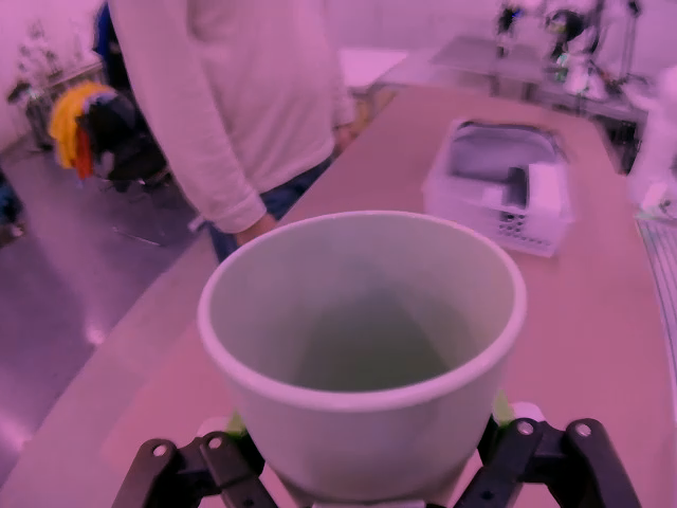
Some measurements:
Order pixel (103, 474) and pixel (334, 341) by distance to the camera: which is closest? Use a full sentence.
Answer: Between pixel (103, 474) and pixel (334, 341), the lens is nearest to pixel (334, 341).
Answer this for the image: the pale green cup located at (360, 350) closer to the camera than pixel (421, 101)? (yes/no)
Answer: Yes
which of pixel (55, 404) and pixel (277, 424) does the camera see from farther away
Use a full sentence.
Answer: In terms of distance to the camera, between pixel (55, 404) and pixel (277, 424) the larger belongs to pixel (55, 404).
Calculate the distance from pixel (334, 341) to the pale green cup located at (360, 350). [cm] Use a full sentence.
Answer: Taking depth into account, pixel (334, 341) and the pale green cup located at (360, 350) are 1.1 cm apart.
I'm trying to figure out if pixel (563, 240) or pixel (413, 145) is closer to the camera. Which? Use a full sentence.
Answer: Of pixel (563, 240) and pixel (413, 145), the lower depth value goes to pixel (563, 240).
